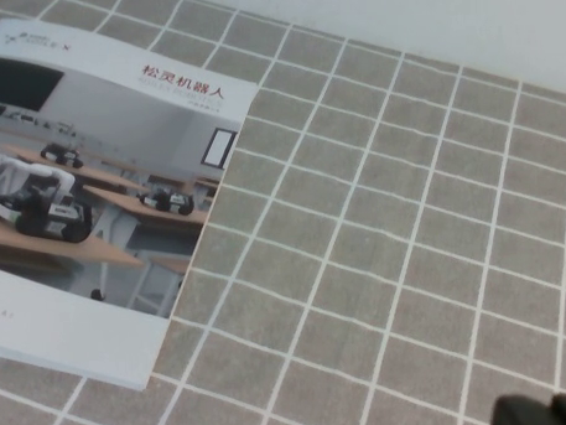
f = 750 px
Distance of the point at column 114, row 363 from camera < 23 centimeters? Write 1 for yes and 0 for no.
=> 0
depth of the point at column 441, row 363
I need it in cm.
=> 42.9 centimeters
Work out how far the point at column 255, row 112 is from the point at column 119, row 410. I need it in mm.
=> 265 millimeters
